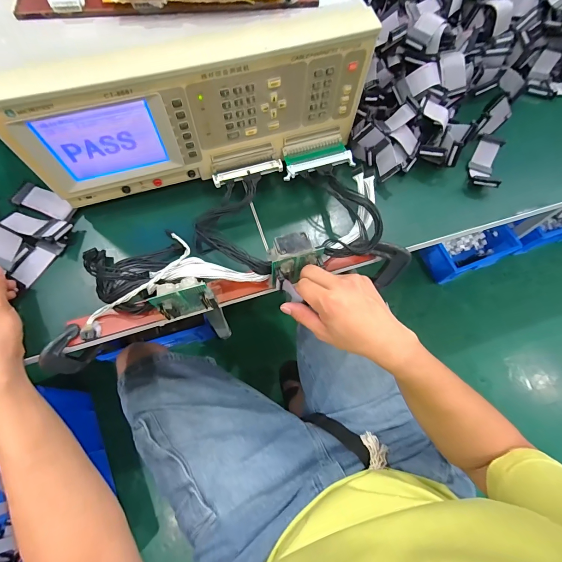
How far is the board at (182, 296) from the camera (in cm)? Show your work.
Endpoints: (150, 303), (210, 289)
Physical size: about 7.4 cm
Apparent size = sqrt((210 - 150)^2 + (303 - 289)^2) = 62 px
Focal length: about 310 px
Depth = focal length * physical size / apparent size = 310 * 7.4 / 62 = 37.0 cm
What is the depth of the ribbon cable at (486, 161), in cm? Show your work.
Endpoints: (486, 134), (486, 186)
Physical size: about 8.2 cm
Apparent size = 186 - 134 = 52 px
Depth = focal length * physical size / apparent size = 310 * 8.2 / 52 = 48.9 cm
